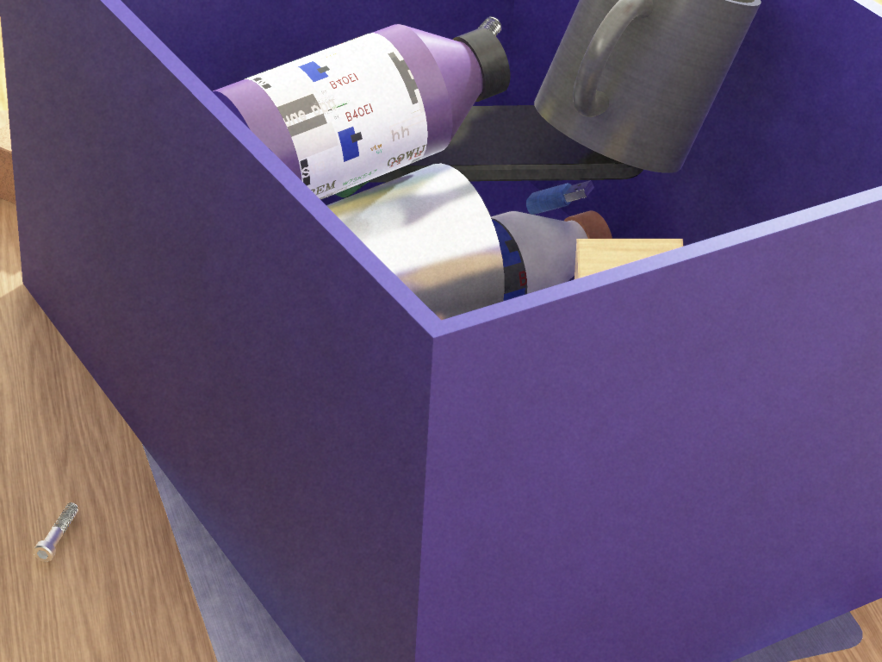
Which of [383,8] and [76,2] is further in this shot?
[383,8]

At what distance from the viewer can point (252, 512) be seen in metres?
0.856

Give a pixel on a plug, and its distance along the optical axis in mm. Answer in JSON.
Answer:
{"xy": [557, 196], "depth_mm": 1036}

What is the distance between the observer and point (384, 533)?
74.1 cm

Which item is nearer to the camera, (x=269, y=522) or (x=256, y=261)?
(x=256, y=261)

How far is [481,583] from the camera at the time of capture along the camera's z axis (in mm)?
745

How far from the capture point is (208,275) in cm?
82.6

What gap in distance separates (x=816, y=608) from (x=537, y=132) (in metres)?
0.262

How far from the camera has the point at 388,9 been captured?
3.565ft

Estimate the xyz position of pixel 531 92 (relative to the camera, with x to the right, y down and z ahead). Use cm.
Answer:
(5.0, -13.3, 114.1)

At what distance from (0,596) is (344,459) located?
0.204 metres

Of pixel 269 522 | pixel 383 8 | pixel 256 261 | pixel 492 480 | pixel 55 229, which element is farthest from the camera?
pixel 383 8

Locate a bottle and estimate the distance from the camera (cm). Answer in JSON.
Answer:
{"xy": [369, 103], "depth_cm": 84.9}

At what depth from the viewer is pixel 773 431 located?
0.790 meters

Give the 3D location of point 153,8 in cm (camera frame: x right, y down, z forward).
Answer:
(-14.2, -16.0, 101.0)

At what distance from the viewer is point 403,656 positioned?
756mm

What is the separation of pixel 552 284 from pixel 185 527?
0.782ft

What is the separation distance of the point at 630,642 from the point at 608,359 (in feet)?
0.499

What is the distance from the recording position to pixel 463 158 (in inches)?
37.58
